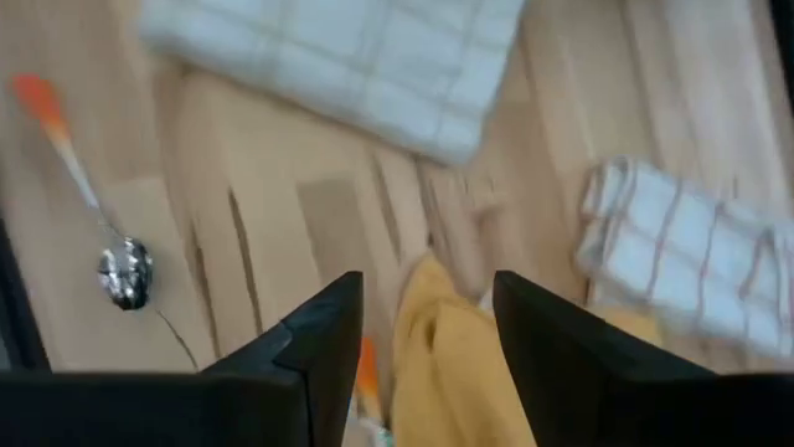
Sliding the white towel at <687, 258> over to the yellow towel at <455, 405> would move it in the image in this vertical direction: down.
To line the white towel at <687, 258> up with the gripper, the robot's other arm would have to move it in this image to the left.
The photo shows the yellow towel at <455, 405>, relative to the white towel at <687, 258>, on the left.
